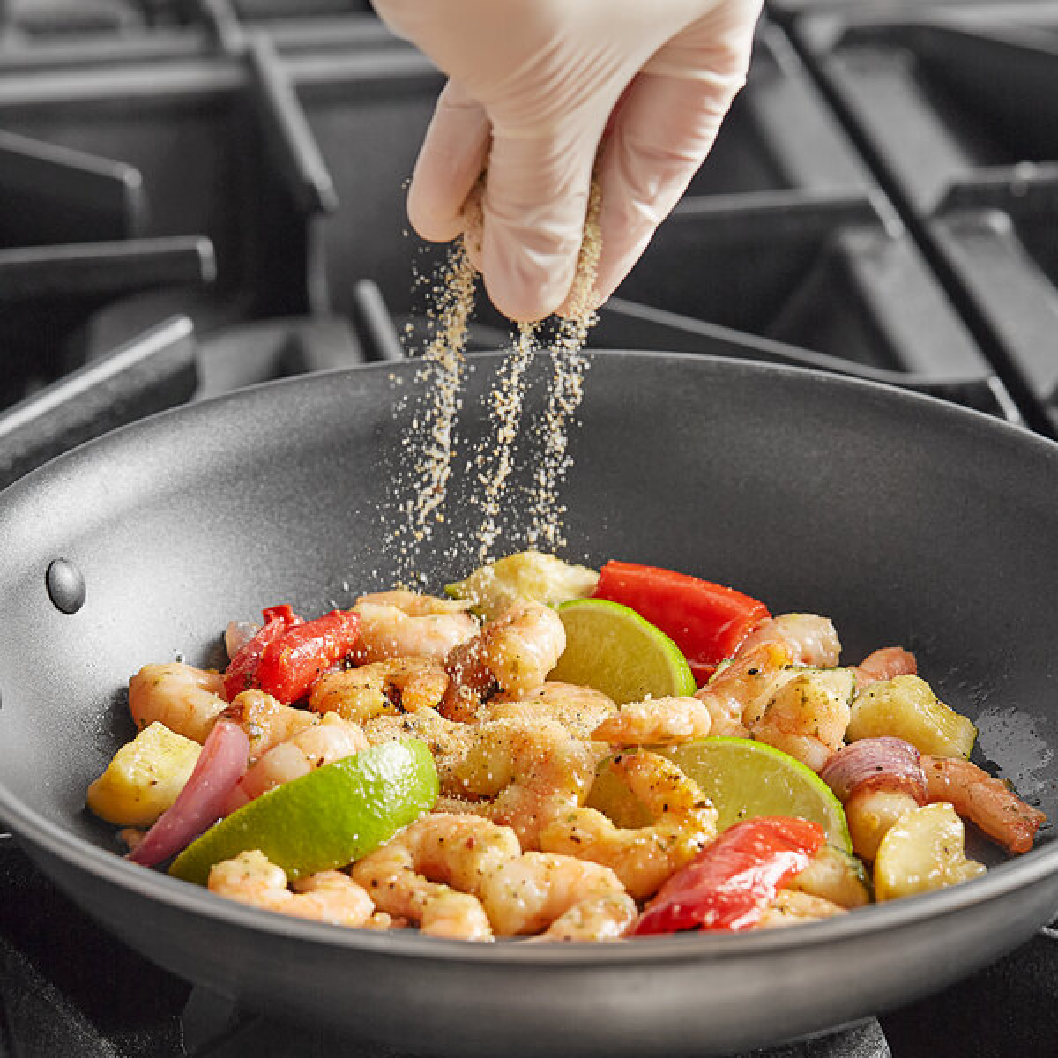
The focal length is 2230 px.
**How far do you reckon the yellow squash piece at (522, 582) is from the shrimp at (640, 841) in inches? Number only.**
4.8

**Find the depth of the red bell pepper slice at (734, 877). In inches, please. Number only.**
16.9

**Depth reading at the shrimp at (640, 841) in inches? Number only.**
17.7

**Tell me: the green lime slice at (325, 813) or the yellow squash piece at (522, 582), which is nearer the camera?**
green lime slice

